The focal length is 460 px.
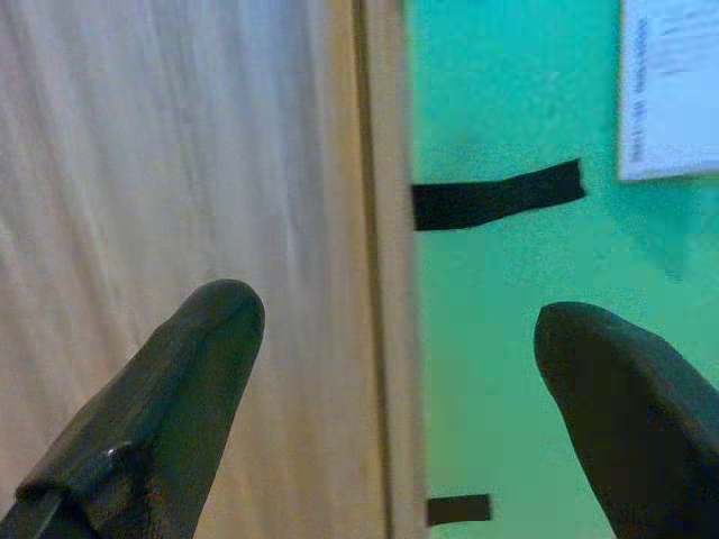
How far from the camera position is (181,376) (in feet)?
0.21

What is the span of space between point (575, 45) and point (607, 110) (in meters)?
0.03

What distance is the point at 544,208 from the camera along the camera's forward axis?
7.67 inches

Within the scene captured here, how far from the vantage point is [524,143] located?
187mm

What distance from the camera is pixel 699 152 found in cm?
18.4

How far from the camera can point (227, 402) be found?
8.1 cm

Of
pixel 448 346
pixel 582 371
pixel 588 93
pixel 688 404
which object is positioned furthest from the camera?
pixel 448 346

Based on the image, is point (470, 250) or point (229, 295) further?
point (470, 250)

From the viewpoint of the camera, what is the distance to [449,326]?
8.41 inches

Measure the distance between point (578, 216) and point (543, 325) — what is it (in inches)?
4.51

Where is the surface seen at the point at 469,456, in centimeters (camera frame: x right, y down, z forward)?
(5.6, 9.6, 23.8)

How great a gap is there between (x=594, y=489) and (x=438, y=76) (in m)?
0.15

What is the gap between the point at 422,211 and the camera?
0.646ft

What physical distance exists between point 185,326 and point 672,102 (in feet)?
0.65

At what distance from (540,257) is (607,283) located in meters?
0.04

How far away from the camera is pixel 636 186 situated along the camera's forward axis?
7.50 inches

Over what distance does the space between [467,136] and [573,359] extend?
0.399 feet

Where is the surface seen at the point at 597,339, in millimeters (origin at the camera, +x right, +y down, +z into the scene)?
(41, 12, 80)

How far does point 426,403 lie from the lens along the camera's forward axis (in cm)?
22.8

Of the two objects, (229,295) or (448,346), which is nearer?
(229,295)

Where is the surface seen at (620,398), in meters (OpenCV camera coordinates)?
(0.041, 0.020, 0.073)

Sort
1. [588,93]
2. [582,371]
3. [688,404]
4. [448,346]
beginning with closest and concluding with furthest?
[688,404]
[582,371]
[588,93]
[448,346]

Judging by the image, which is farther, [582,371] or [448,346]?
[448,346]
